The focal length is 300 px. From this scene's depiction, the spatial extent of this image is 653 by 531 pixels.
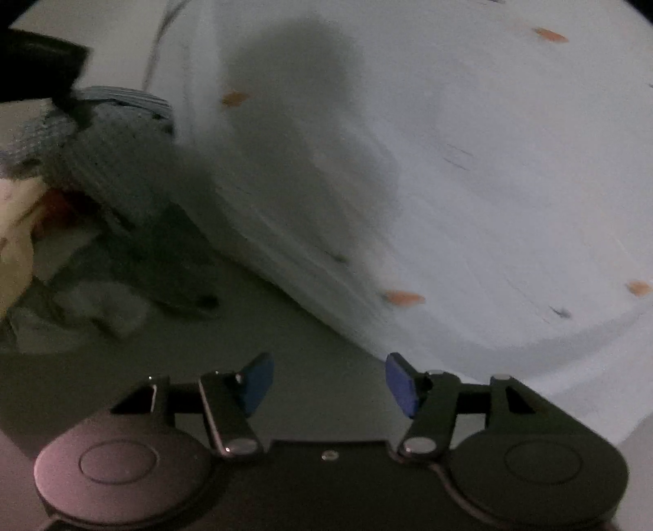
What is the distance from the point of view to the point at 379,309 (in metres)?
0.51

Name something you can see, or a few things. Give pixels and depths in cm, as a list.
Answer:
- pale blue shirt (469,163): 39.1 cm
- grey table (318,339): 55.1 cm

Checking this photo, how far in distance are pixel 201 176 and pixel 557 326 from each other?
0.72m

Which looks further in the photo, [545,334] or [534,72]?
[545,334]

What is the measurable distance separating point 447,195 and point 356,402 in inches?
14.00

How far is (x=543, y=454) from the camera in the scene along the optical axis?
0.146 ft

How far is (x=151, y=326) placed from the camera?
388mm

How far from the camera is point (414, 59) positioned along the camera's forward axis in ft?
1.17

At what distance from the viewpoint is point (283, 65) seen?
0.41 metres

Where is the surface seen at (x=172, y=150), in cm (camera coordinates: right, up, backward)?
(-25.5, 20.8, -39.6)

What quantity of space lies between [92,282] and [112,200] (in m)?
0.11

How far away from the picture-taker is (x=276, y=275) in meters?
0.55

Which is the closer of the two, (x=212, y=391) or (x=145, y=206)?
(x=212, y=391)

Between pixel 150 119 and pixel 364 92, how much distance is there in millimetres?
322

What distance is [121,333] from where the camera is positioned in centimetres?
34.6

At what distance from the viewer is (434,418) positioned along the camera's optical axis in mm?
66

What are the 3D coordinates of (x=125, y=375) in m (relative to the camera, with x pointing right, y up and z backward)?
(-0.264, -0.118, -0.306)

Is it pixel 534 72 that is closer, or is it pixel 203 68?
pixel 534 72
